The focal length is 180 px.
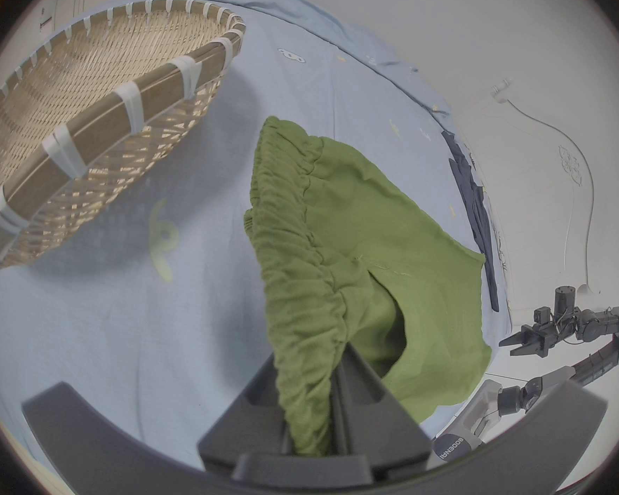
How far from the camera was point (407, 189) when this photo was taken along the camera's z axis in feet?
0.827

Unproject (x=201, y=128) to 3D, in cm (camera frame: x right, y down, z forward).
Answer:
(-9.2, -10.1, 12.2)

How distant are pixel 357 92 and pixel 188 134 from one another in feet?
1.060

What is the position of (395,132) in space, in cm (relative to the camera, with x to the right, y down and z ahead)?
(17.1, -22.9, 29.9)

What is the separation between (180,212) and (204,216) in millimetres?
17

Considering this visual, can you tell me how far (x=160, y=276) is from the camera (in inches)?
3.60

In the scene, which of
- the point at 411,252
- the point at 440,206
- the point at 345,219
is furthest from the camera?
the point at 440,206

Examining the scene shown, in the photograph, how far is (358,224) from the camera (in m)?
0.168

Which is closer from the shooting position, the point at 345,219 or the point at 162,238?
the point at 162,238

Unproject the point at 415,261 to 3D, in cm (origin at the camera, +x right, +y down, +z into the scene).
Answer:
(12.9, 1.7, 20.2)

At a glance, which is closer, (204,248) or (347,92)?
(204,248)

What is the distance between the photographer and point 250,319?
11.2cm

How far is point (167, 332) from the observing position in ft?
0.282

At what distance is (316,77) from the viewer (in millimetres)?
224

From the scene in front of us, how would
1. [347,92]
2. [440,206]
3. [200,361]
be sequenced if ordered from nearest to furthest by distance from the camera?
[200,361]
[347,92]
[440,206]

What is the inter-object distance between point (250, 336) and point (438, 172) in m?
0.503

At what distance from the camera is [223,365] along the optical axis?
0.096 metres

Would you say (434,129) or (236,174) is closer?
(236,174)

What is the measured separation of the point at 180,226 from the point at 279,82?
0.216 m

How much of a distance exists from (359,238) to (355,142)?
0.138 m

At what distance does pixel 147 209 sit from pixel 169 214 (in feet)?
0.055

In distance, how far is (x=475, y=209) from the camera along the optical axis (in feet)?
1.497

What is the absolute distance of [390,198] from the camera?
0.595ft
